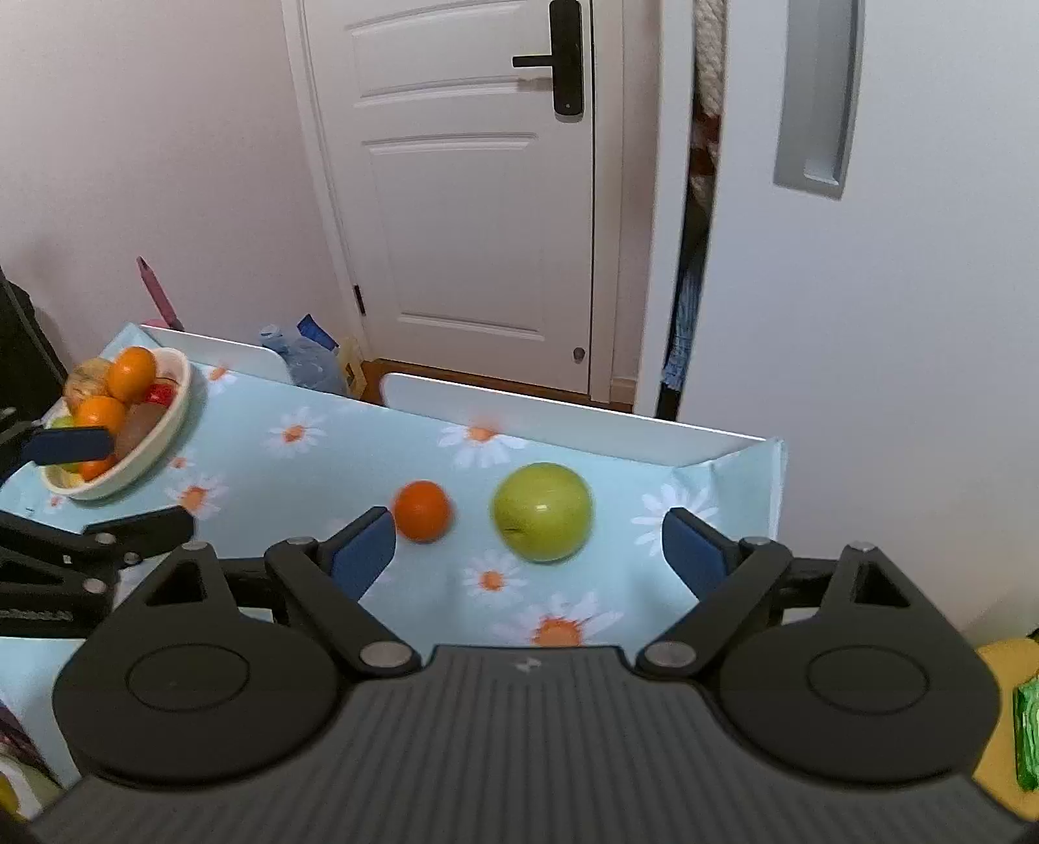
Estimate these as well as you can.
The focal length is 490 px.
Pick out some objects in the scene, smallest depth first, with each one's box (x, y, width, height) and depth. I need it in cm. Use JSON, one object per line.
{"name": "green apple", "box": [491, 462, 102, 100], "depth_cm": 24.3}
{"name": "small orange fruit", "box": [392, 480, 61, 63], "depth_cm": 26.6}
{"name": "brown fruit", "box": [115, 403, 51, 58], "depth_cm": 31.9}
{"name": "small orange fruit", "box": [106, 347, 51, 57], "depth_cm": 33.7}
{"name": "red fruit", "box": [144, 382, 32, 26], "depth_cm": 36.8}
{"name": "white bowl", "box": [40, 348, 151, 153], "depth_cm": 40.3}
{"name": "clear plastic bottle", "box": [260, 325, 87, 71], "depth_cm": 103.8}
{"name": "white door", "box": [306, 0, 287, 392], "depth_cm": 117.3}

